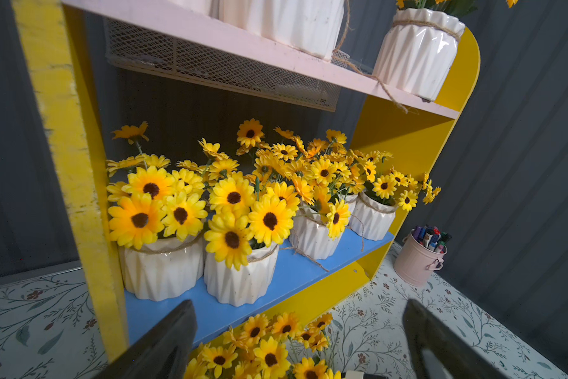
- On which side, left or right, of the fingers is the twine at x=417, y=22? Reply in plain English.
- Easy: right.
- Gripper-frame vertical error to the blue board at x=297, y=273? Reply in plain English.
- Go 169 millimeters down.
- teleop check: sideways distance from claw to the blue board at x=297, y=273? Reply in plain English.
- Close to 2 millimeters left.
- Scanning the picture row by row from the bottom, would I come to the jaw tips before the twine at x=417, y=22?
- Yes.
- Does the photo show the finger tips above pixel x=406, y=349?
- Yes.
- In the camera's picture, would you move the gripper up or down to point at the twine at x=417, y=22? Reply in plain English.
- Looks like up.
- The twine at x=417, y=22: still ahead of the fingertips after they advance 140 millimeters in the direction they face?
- yes
